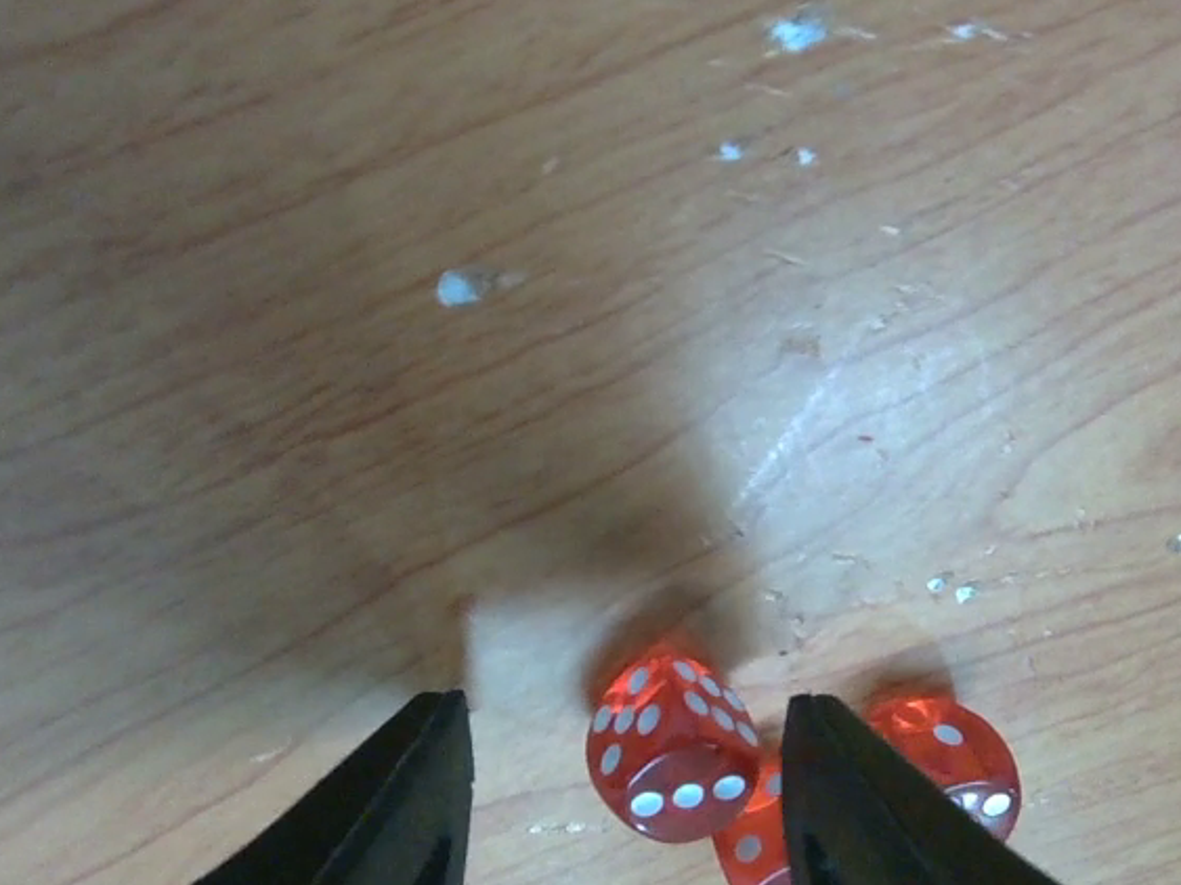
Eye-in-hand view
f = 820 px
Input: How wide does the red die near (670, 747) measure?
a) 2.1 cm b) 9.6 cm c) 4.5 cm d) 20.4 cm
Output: a
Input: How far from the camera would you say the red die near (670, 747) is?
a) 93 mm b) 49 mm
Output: a
